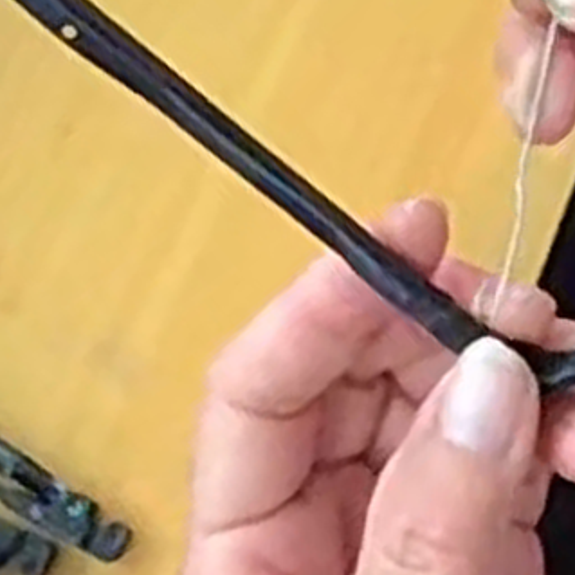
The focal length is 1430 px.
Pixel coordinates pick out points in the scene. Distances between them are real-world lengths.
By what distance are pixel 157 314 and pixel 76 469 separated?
3.7cm

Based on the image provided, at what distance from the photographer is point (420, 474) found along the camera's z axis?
0.220 m

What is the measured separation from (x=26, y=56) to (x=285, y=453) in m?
0.131

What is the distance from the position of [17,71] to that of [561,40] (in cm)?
14.7

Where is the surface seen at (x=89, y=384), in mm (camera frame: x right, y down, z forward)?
(-42, 21, 310)

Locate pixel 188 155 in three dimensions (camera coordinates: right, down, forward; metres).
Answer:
(-0.022, -0.029, 0.320)

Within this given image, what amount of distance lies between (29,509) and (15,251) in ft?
0.184

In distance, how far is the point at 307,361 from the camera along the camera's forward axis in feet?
0.761

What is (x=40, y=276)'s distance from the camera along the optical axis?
0.317m

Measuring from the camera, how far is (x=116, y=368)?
0.311 meters

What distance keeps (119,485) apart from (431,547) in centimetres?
10.5

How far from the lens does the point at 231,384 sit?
0.237 meters

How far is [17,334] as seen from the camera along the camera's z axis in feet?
1.030

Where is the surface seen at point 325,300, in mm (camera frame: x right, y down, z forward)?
(6, 2, 227)

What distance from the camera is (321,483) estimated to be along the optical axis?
0.257 metres

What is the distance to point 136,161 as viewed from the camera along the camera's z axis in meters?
0.321

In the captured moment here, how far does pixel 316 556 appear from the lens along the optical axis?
24.5 cm

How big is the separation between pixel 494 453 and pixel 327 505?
4.3cm
